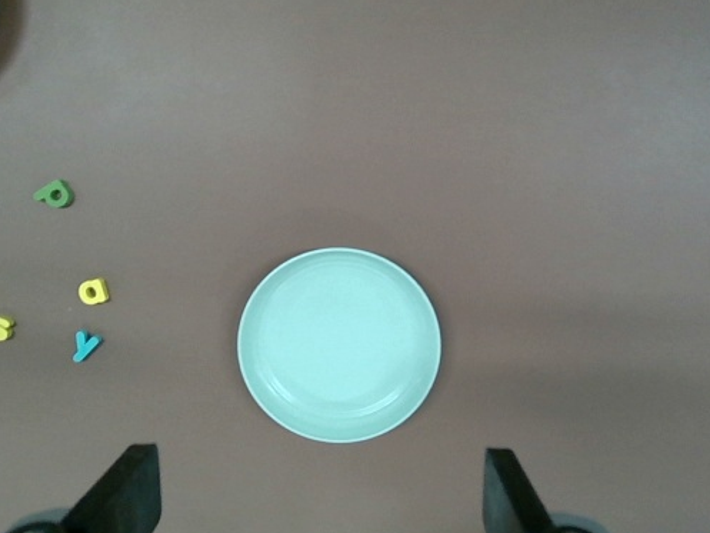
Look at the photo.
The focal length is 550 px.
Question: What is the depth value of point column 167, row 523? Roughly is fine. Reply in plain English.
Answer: Looks like 24 inches.

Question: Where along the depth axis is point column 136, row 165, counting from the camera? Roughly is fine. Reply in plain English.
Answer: Looks like 21 inches.

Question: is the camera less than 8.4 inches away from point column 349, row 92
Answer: no

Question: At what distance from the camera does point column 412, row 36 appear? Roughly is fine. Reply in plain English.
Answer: Roughly 20 inches.

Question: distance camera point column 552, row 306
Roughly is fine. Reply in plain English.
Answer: I'd estimate 22 inches.

